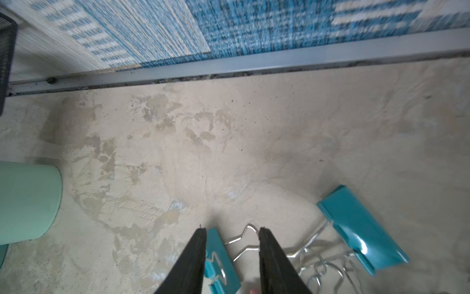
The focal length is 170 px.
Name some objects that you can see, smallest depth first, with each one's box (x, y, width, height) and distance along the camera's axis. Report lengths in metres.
teal binder clip: [317, 185, 92, 90], 0.109 m
teal binder clip: [204, 228, 37, 66], 0.138 m

